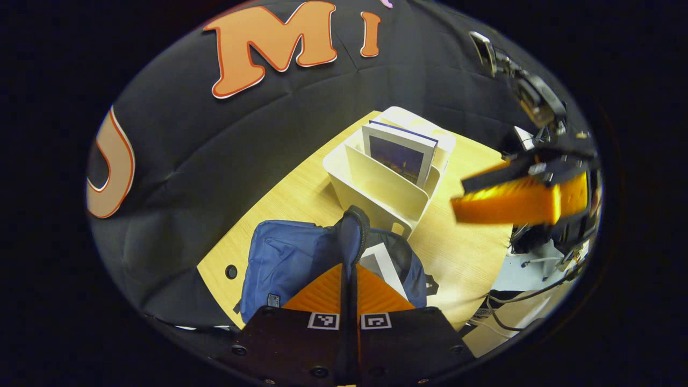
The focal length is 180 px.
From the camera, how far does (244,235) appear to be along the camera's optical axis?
0.485 meters

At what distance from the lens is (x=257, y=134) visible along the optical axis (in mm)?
379

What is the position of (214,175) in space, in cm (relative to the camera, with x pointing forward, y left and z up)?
(33.7, 31.8, 6.1)

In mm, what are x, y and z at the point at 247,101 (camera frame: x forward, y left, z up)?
(282, 212, 240)

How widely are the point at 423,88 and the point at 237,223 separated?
1.309m

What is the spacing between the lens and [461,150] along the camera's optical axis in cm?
55.3

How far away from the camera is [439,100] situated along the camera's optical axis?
87.1cm

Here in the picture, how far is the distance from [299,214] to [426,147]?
40.7cm

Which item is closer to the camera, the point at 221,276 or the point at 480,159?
the point at 221,276

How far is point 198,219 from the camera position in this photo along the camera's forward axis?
1.153 ft

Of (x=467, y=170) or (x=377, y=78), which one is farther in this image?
(x=377, y=78)

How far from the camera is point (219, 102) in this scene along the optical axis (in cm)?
22.6

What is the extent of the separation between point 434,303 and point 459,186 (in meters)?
0.401

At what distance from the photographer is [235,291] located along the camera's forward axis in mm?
371

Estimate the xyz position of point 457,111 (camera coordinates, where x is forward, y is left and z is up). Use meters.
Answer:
(0.879, -0.817, 0.694)

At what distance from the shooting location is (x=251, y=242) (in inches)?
14.14

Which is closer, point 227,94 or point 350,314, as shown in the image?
point 350,314

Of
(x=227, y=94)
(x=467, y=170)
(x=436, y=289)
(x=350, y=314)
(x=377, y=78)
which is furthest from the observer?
(x=377, y=78)

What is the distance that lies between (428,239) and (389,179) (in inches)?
8.06

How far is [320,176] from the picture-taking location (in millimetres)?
591

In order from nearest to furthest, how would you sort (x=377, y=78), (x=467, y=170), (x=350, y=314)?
(x=350, y=314) < (x=467, y=170) < (x=377, y=78)

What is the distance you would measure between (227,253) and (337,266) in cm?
51.7

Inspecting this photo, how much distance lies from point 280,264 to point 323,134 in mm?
545
